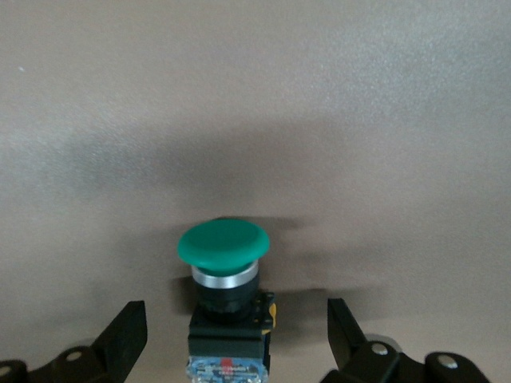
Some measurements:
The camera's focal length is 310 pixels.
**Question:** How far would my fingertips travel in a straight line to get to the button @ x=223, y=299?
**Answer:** 3.9 cm

